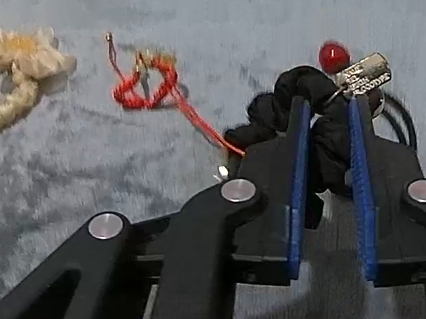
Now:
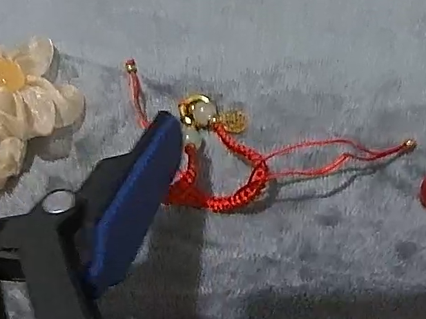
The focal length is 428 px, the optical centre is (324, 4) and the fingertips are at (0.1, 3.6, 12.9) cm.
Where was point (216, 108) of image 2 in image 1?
[157, 53]
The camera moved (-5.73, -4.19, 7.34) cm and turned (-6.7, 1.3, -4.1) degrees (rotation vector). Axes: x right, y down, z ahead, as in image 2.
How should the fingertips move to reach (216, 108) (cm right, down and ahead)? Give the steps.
Match in image 1: (157, 53)
Lens distortion: significant, but it mostly cancels in the depth
With the camera's turn undone = (157, 53) rotated by (6.7, -1.3, 4.1) degrees = (145, -9)
Shift in y = -9 - 108 = -117 px
Pixels from centre = -9 - 4 = -13 px
Depth = (focal length * move down - pixels from centre * move ahead) / shift = (428 * (-4.19) - (-13) * 7.34) / (-117) = (-1793.32 - (-95.42)) / (-117) = -1697.9 / (-117) = 14.5 cm
Right of the camera ≈ -3.8 cm
Down from the camera ≈ 3.7 cm
From the fingertips = (right, down, depth) - fingertips = (-3.8, 3.7, 14.5) - (0.1, 3.6, 12.9) = (-3.9, 0.1, 1.6) cm
Between the fingers? maybe
